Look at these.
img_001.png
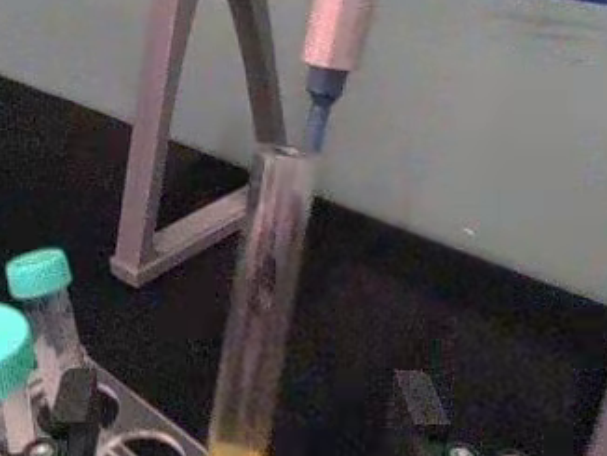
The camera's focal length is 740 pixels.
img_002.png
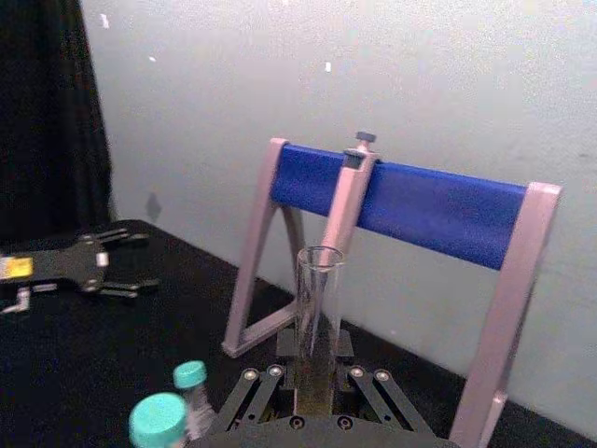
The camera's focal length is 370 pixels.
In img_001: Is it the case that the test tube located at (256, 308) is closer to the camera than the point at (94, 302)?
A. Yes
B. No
A

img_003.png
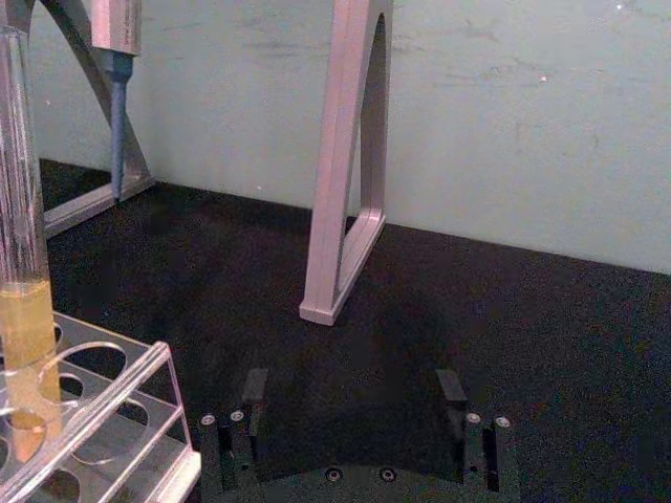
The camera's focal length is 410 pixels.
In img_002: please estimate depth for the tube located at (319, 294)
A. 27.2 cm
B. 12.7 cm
B

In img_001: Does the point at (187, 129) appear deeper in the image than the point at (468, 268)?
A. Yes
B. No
A

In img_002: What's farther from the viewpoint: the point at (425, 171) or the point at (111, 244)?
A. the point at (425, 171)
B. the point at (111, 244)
B

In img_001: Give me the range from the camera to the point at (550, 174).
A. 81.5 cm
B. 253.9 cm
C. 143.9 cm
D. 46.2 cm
D

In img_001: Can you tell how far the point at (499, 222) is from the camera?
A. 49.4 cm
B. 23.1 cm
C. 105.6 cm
A

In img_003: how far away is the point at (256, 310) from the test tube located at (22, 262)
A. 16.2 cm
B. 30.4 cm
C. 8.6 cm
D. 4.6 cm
A

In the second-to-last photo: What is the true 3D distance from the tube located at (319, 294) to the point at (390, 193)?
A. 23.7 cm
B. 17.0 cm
A

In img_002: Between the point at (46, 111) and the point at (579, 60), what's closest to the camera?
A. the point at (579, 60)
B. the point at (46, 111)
A

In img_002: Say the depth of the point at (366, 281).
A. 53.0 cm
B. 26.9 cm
A

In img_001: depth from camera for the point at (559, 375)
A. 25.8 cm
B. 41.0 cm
B

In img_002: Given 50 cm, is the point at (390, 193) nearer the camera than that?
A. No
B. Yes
B

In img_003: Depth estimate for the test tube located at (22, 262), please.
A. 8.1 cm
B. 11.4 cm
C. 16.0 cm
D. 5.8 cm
C

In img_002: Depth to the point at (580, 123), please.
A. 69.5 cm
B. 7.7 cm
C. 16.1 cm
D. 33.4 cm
D

